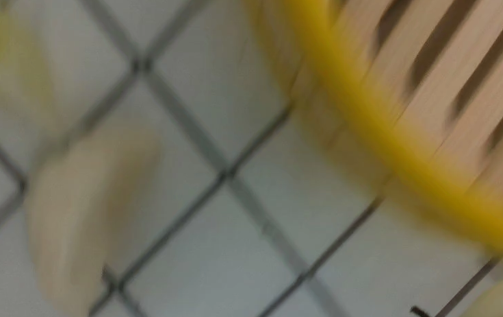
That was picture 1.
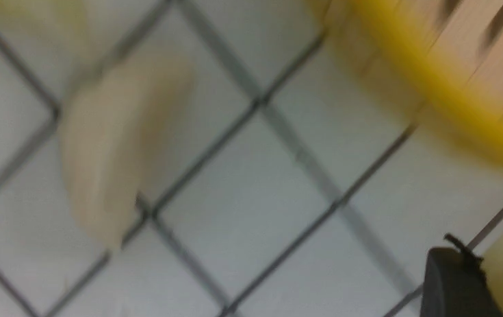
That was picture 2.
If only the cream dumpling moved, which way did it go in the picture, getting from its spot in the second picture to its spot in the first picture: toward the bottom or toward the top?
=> toward the bottom
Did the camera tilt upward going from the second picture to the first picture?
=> yes
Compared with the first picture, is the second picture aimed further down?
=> yes
